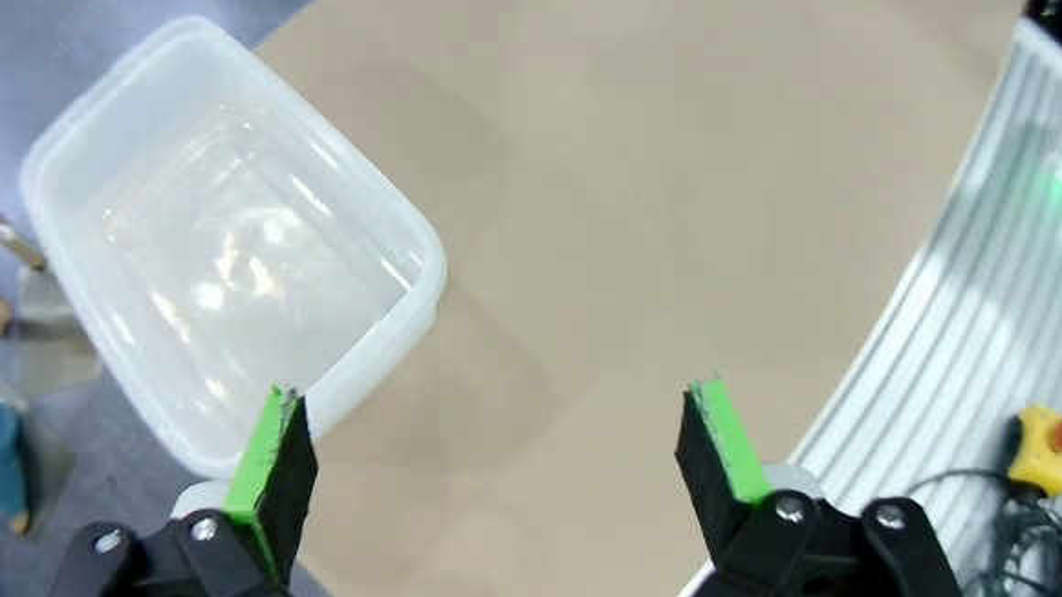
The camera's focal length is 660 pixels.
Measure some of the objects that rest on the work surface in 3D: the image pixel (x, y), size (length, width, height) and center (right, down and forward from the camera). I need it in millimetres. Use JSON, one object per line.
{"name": "clear plastic container", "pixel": [215, 238], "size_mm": [338, 219, 113], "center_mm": [-230, -40, 456]}

